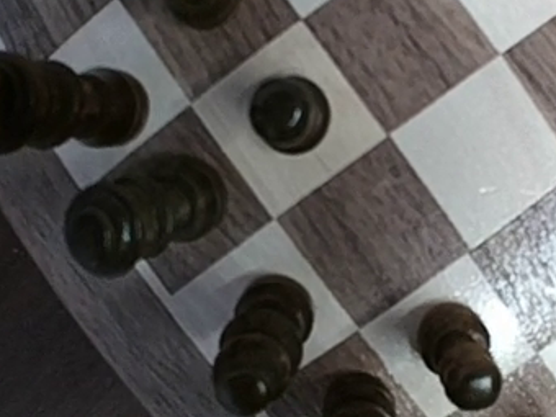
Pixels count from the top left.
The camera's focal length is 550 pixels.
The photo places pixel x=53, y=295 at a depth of 154 mm.
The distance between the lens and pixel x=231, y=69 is 114 mm.
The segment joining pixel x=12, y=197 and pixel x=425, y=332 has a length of 102 mm.
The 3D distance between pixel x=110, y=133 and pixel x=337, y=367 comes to 70 mm.
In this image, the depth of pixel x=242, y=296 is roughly 115 mm.
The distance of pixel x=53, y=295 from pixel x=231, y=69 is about 88 mm.
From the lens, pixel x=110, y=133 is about 109 mm away.
